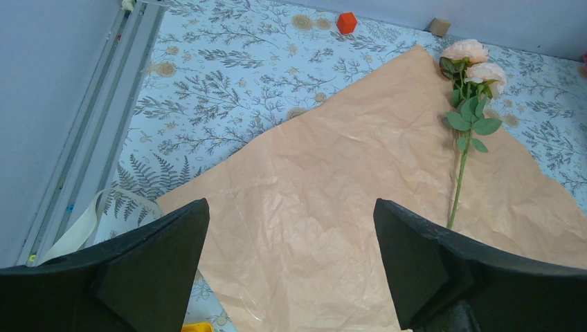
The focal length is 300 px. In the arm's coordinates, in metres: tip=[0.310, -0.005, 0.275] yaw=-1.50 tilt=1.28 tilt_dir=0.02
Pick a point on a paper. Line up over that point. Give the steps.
Paper: pixel (292, 266)
Going straight down, the gripper lands at: (261, 258)
Error right in the image ≈ 0.040 m
Error up in the image ≈ -0.009 m
Image right, in the arm's axes = (cos(yaw), sin(yaw)) = (cos(-1.50), sin(-1.50)) = (0.071, -0.997)
Image up, in the arm's axes = (-sin(yaw), cos(yaw)) = (0.997, 0.071)
Move = error right × image right + error up × image up = 0.040 × (0.071, -0.997) + (-0.009) × (0.997, 0.071) = (-0.006, -0.041) m
Goal = tip + move = (0.310, -0.005) + (-0.006, -0.041) = (0.304, -0.046) m
Distance to move = √((-0.006)² + (-0.041)²) = 0.041 m
Lined up before the move (within 0.02 m)? 0.041 ≥ 0.02, so no
